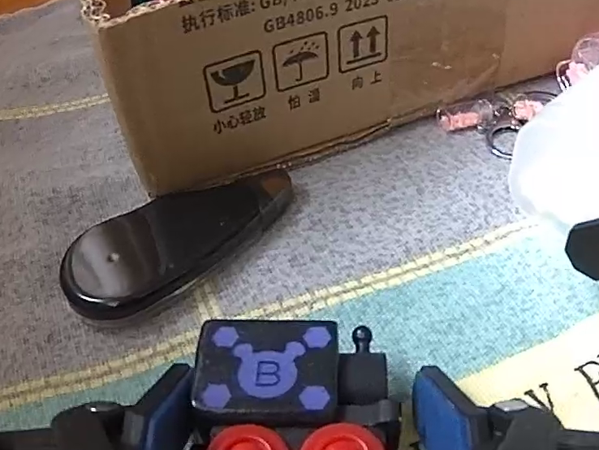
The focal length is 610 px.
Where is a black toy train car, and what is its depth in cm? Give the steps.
Position in the image: (288, 404)
Edge pixels: (194, 424), (399, 432)
Size in the image = √((399 - 194)² + (432 - 424)²) = 205 px
Real size ≈ 4.7 cm
Depth = focal length × real size / size in the image = 610 × 4.7 / 205 = 14.0 cm
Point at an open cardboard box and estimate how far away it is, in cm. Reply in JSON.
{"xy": [377, 55], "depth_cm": 21.3}
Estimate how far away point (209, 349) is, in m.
0.14
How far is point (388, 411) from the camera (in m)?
0.13
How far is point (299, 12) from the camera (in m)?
0.19
